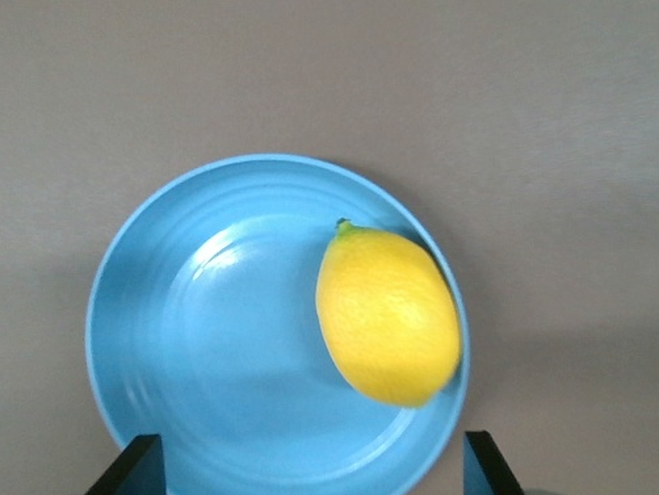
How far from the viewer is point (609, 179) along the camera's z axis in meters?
0.246

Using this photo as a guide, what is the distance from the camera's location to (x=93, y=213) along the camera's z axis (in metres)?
0.285

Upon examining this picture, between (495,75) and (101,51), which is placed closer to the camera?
(495,75)

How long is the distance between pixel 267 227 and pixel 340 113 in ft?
0.229

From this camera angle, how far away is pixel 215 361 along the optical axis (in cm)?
26.8

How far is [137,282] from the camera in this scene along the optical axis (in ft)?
0.838

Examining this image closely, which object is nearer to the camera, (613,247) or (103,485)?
(103,485)

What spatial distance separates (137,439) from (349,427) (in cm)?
14.1

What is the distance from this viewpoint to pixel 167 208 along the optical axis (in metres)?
0.243

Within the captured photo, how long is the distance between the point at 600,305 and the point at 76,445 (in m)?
0.302

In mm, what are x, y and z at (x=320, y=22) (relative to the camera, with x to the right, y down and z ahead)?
(-4, -114, 260)

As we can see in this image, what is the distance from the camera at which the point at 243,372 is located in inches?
10.55

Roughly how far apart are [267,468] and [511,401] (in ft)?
0.438

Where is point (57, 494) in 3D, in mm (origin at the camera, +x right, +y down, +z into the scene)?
(-162, 147, 303)

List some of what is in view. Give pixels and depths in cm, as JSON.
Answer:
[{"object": "lemon", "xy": [387, 318], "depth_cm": 20.4}, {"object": "blue plate", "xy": [202, 357], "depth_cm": 26.9}]

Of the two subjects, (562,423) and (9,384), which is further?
(9,384)

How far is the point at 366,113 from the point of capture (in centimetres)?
26.0

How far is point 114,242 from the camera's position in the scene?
239mm
